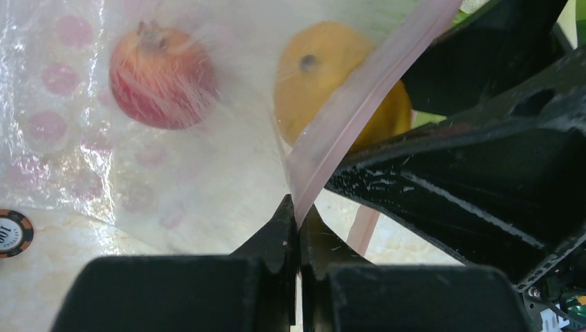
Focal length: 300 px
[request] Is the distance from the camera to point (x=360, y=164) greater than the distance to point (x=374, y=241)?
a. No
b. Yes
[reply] a.
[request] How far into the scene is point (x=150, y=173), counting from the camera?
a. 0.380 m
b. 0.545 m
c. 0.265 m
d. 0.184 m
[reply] c.
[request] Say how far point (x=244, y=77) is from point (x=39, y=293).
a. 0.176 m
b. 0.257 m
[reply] b.
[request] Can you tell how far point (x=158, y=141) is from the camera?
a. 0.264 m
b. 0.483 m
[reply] a.
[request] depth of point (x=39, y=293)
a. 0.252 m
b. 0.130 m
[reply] a.
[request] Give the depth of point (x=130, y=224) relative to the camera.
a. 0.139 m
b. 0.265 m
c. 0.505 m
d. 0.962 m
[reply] b.
